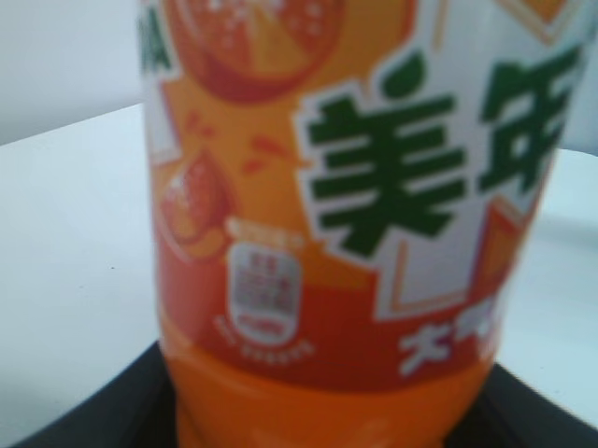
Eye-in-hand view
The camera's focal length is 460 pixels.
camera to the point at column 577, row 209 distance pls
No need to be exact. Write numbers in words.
forty-five centimetres

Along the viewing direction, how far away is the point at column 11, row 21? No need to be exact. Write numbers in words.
fifty-one centimetres

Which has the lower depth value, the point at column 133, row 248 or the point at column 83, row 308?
the point at column 83, row 308

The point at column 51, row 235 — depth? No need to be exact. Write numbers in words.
thirty-five centimetres

